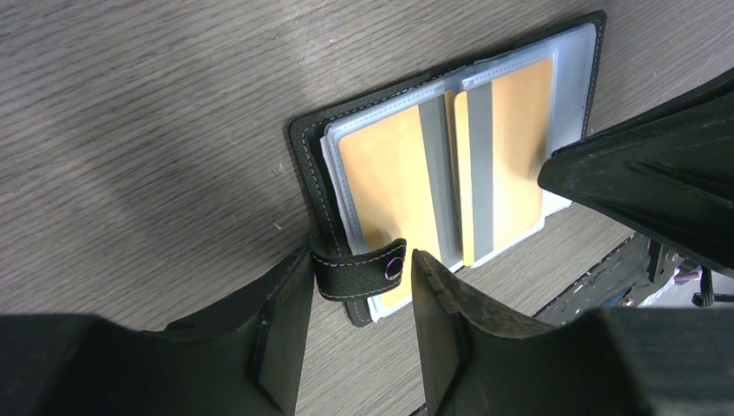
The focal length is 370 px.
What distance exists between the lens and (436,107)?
14.5 centimetres

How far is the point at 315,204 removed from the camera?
0.140 meters

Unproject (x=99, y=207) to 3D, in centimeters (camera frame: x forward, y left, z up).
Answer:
(10.9, 7.9, 0.0)

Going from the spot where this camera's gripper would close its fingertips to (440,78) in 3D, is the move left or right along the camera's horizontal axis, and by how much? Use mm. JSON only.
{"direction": "right", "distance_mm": 31}

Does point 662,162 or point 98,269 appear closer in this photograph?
point 98,269

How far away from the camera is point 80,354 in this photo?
33 mm

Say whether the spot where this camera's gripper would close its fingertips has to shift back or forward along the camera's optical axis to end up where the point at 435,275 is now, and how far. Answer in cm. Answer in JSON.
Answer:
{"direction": "back", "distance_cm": 4.1}

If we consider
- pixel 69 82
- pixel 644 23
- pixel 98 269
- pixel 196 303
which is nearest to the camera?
pixel 69 82

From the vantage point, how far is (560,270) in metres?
0.265

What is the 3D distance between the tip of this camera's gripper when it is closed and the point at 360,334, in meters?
0.059

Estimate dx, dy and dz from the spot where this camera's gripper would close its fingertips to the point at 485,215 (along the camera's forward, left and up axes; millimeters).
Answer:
(33, -61, 15)

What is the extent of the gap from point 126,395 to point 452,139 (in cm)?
13.9

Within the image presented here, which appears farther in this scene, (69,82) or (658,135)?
(658,135)

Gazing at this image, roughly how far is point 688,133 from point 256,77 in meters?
0.150

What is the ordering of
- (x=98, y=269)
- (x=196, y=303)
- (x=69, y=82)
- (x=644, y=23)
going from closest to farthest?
1. (x=69, y=82)
2. (x=98, y=269)
3. (x=196, y=303)
4. (x=644, y=23)

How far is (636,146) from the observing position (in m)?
0.143

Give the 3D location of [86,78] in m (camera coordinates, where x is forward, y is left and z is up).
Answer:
(0.096, 0.072, 0.034)

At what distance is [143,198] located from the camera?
113 millimetres

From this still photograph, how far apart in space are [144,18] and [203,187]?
5.0 centimetres

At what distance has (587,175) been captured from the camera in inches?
6.26

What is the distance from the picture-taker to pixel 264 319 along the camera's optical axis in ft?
0.264

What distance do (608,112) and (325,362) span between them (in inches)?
8.29

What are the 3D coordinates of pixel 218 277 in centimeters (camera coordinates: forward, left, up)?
(13.7, 5.4, -2.5)

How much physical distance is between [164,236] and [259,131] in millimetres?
46

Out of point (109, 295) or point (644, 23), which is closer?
point (109, 295)

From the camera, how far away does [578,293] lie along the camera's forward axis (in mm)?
295
